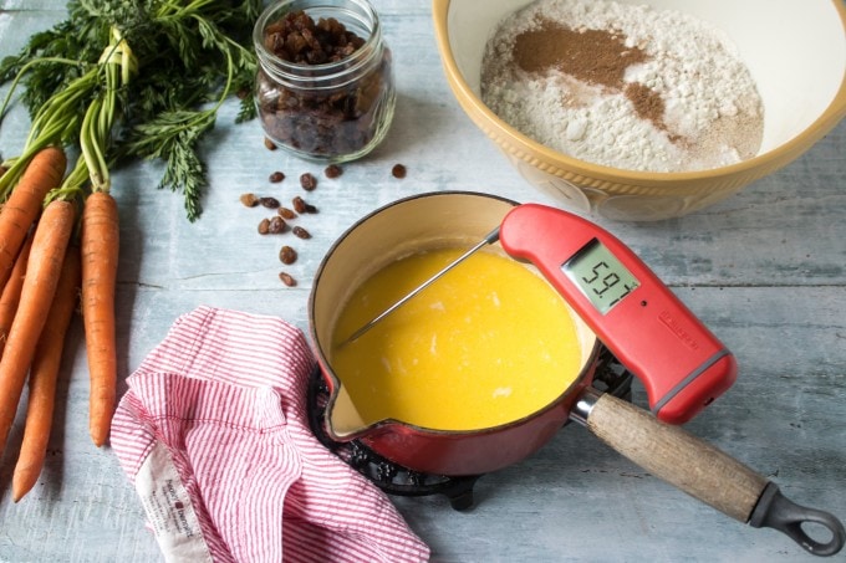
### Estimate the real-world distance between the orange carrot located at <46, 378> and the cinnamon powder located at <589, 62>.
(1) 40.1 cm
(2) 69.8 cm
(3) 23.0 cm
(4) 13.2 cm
(1) 40.1 cm

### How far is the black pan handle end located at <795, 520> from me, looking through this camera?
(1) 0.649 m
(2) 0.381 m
(1) 0.649 m

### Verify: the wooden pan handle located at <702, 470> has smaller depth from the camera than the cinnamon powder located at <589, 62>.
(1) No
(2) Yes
(2) Yes

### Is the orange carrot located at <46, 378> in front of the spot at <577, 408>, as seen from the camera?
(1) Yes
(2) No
(2) No

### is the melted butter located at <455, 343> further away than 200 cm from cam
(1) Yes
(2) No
(2) No

